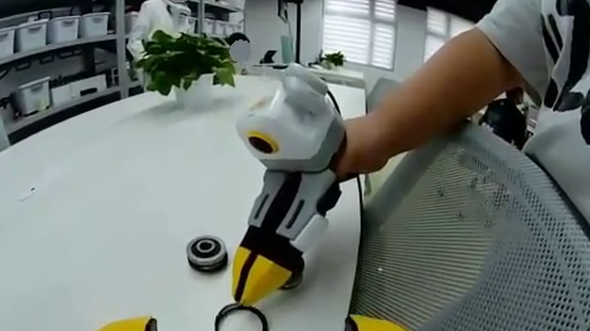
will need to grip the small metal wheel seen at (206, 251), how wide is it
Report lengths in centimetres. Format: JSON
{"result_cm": 4.1}
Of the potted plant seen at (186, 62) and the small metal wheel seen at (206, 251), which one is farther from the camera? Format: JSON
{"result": "potted plant"}
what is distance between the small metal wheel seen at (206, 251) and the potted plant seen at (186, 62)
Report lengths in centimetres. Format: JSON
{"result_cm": 74.4}
